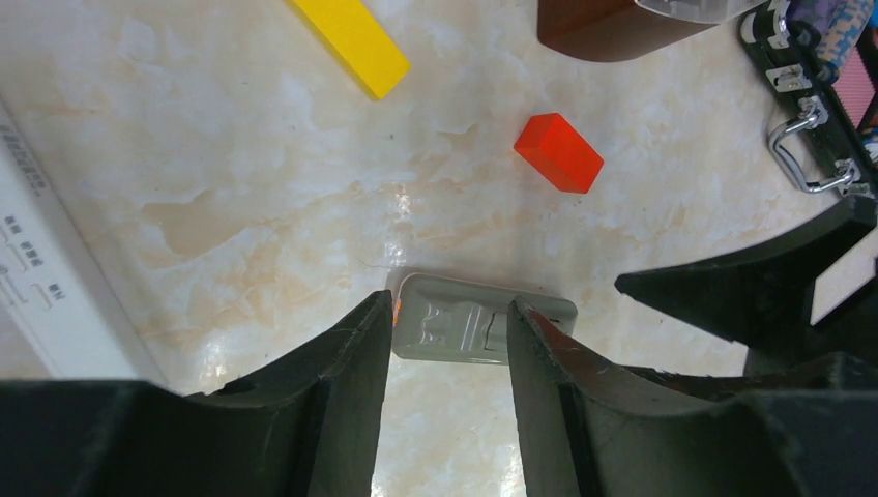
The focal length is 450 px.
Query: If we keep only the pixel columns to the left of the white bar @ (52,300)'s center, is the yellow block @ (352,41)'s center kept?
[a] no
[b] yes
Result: a
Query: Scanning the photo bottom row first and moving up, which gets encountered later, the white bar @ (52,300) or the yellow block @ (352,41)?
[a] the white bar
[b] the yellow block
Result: b
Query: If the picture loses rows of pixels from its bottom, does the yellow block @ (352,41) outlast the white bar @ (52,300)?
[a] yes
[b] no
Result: a
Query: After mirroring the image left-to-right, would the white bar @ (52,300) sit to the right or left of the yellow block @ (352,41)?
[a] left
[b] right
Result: b
